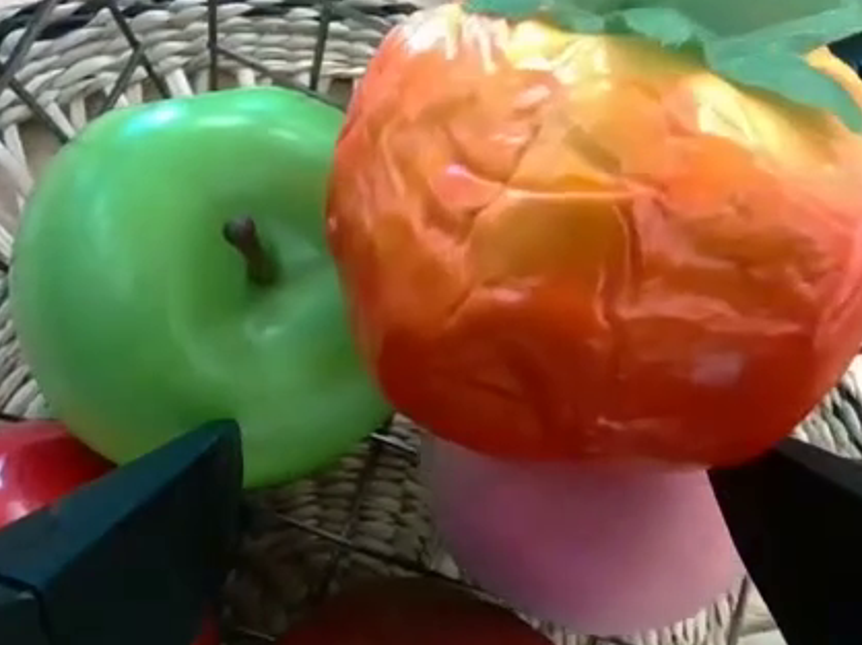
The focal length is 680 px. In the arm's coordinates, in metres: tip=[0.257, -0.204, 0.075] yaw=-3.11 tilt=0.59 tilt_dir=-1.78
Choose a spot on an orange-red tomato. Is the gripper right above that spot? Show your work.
Orange-red tomato: at (619, 244)
Where the gripper would land: (497, 459)
Error right in the picture: about 0.002 m
Error up in the picture: about 0.020 m
Picture right, in the arm's axes = (cos(yaw), sin(yaw)) = (cos(-3.11), sin(-3.11)) = (-1.000, -0.032)
Picture up, in the arm's axes = (-sin(yaw), cos(yaw)) = (0.032, -1.000)
Move = error right * picture right + error up * picture up = 0.002 * (-1.000, -0.032) + 0.020 * (0.032, -1.000) = (-0.001, -0.020) m
Target = tip + move = (0.257, -0.204) + (-0.001, -0.020) = (0.256, -0.224) m
Length of the move = sqrt((-0.001)^2 + (-0.020)^2) = 0.02002 m
Lined up (within 0.02 m)? 0.02002 >= 0.02, so no
